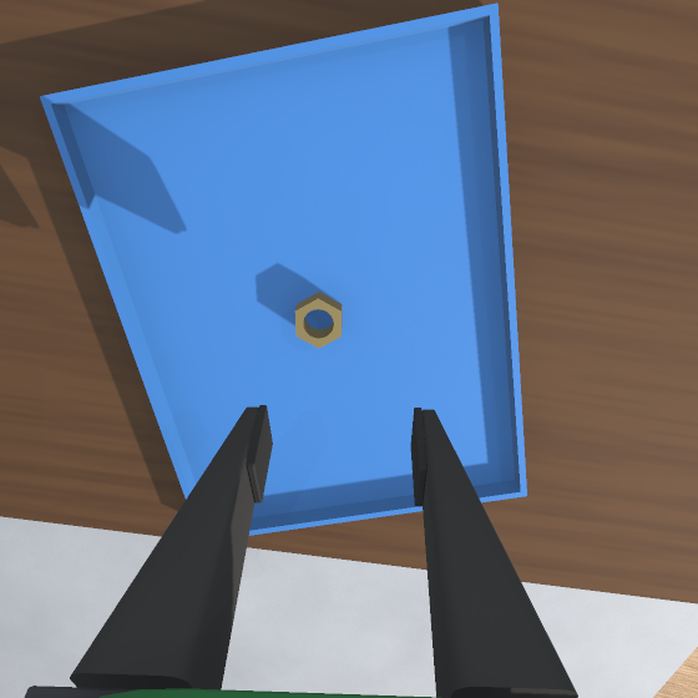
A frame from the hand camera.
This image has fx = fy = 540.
Euclidean distance the point at (641, 668) to the nut at pixel (313, 333) - 248 mm
depth at the tray at pixel (296, 217) - 180 mm
shallower of the nut at pixel (313, 333) and the point at (264, 61) - the point at (264, 61)
camera depth of the point at (413, 130) - 170 mm
the point at (297, 64) z-depth - 163 mm
